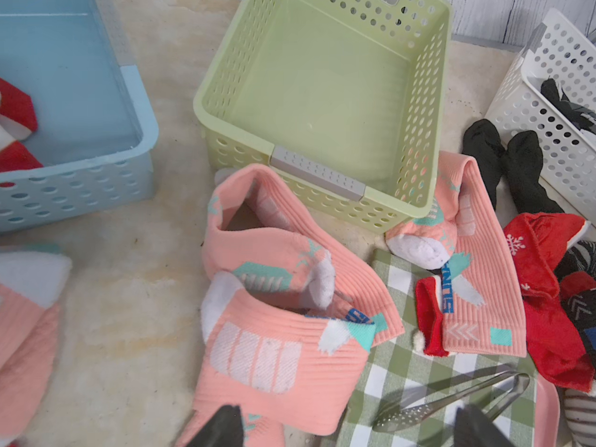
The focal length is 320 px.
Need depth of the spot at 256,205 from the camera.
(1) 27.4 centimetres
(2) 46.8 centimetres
1
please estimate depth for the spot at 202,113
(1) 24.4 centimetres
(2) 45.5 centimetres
1
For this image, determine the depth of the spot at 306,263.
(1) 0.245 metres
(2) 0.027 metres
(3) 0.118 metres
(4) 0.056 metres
1
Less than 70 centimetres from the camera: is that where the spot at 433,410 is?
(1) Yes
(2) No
1
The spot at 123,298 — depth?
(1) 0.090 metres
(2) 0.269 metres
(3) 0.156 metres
2
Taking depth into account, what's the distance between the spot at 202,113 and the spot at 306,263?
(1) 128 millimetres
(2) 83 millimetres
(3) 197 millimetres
1
